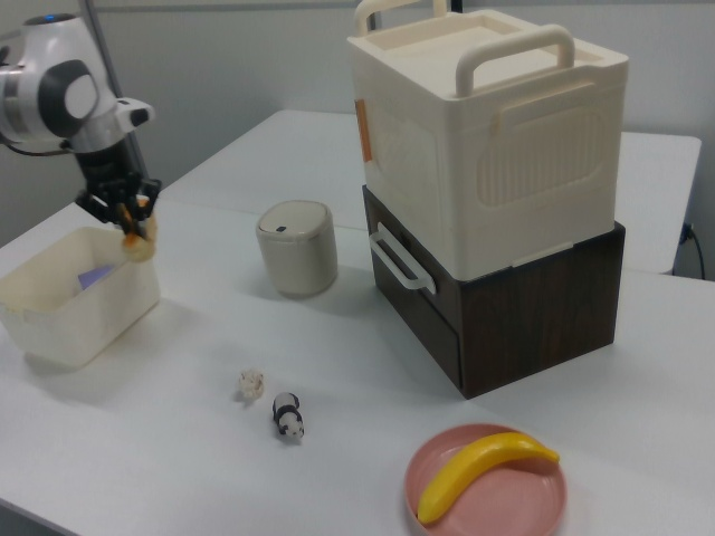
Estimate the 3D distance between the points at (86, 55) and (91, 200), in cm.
24.0
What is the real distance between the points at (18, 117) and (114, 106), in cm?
15.7
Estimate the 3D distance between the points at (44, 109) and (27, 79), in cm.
4.1
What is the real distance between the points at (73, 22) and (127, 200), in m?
0.271
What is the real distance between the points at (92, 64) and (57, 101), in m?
0.106
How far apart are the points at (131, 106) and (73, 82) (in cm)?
14.8
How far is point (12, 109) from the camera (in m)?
0.819
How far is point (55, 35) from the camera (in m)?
0.854
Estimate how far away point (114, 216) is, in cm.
106.2
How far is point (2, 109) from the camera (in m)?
0.821
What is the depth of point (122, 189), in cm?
102.5
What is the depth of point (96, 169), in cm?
98.2
